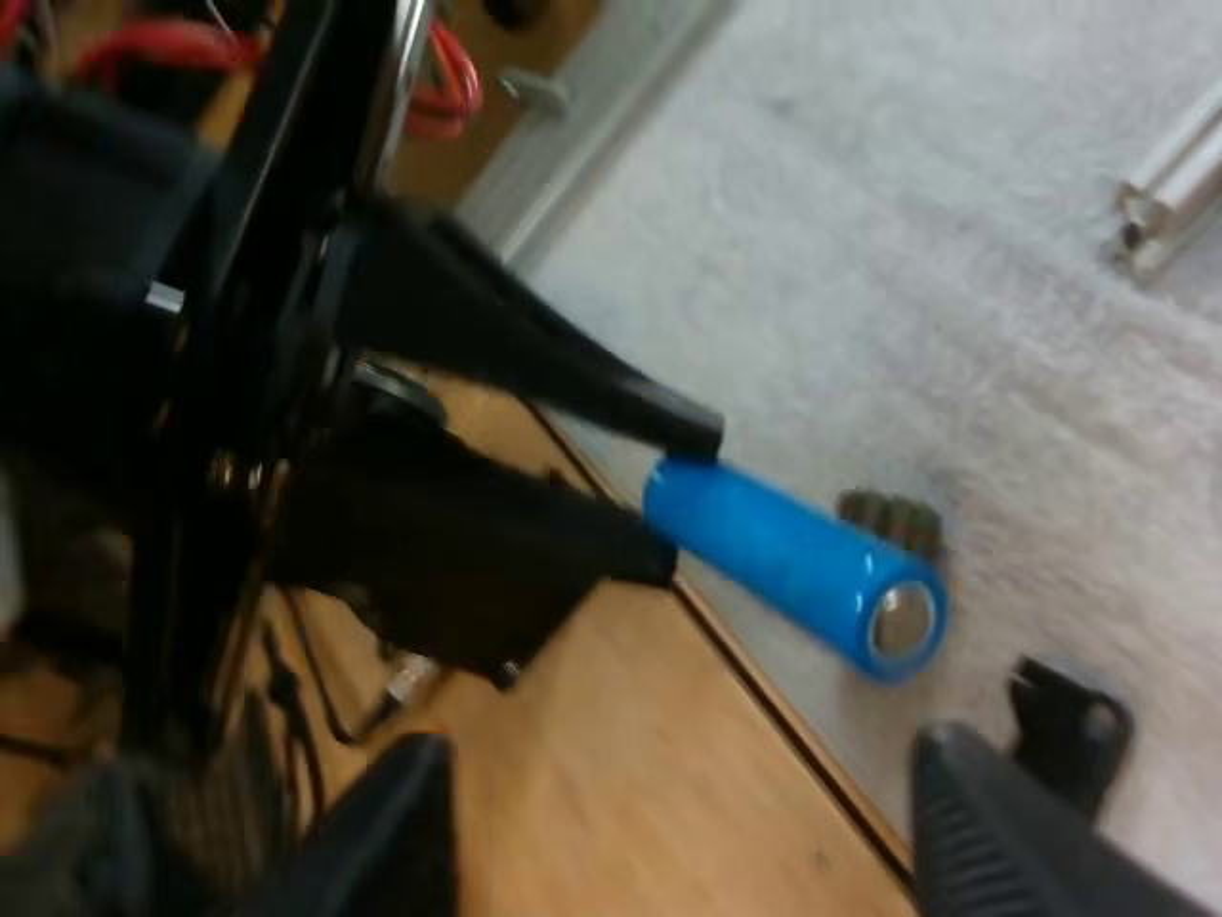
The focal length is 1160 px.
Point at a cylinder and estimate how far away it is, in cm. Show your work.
Pixel: (783, 554)
Endpoints: (766, 603), (826, 515)
Apparent size = √((826 - 766)² + (603 - 515)²) = 107 px
True size ≈ 1.7 cm
Distance = focal length · true size / apparent size = 1160 · 1.7 / 107 = 18.4 cm
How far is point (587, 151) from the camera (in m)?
0.68
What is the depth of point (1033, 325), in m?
0.46
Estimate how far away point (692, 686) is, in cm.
49.8
